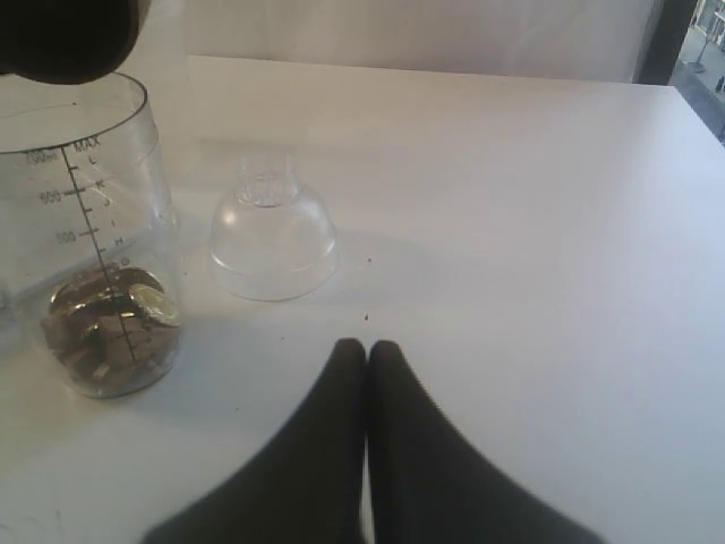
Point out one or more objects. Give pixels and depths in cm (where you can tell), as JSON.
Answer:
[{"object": "clear dome cap", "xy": [273, 237]}, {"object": "measuring cup", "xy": [105, 243], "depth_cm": 23.9}]

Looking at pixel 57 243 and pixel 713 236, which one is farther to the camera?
pixel 713 236

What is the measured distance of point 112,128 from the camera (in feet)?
0.693

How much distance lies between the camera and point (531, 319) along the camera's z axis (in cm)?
35.5

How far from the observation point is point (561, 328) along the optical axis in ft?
1.143

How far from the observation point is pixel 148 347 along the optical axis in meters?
0.285

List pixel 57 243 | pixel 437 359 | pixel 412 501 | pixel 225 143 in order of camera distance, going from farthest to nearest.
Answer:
pixel 225 143 → pixel 437 359 → pixel 57 243 → pixel 412 501

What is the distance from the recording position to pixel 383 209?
1.496 ft

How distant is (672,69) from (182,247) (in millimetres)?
618

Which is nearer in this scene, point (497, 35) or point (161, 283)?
point (161, 283)

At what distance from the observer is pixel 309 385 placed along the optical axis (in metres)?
0.310

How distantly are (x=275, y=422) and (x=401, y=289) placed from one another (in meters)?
0.128

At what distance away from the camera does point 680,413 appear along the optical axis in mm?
298

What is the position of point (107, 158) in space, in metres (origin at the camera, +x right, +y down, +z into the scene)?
(-0.097, -0.035, 0.215)

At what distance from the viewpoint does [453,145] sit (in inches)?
21.77

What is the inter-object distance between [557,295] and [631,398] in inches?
3.36

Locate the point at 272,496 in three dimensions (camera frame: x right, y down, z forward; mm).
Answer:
(-10, 28, 64)

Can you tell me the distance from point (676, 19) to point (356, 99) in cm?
38.2
